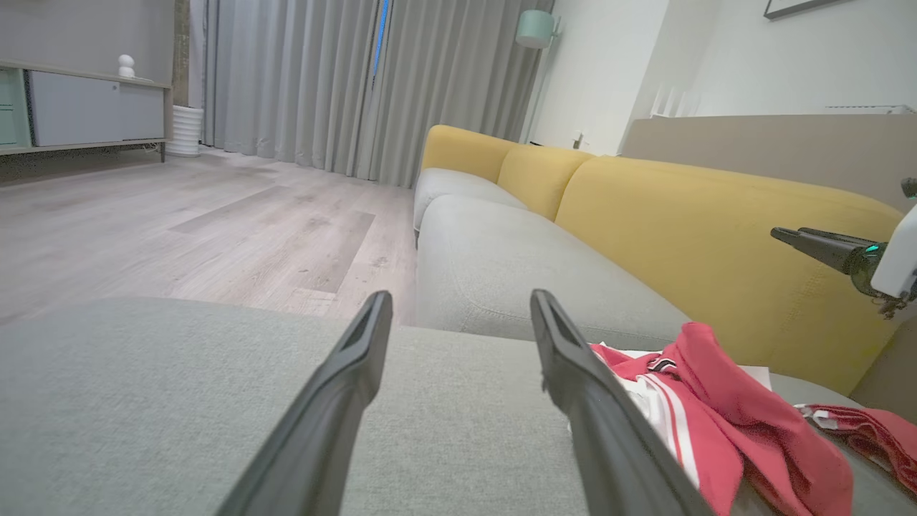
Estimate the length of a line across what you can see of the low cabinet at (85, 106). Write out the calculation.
True size ≈ 35.2 cm
Edge pixels: (85, 72), (85, 147)
Size in pixels = 147 − 72 = 75 px
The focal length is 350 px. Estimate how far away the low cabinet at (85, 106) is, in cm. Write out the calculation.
Depth = focal length × true size / size in pixels = 350 × 35.2 / 75 = 164.3 cm
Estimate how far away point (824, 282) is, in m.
0.594
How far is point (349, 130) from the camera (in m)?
3.351
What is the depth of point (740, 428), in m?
0.273
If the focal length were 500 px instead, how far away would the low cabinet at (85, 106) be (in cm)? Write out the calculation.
Depth = focal length × true size / size in pixels = 500 × 35.2 / 75 = 234.7 cm
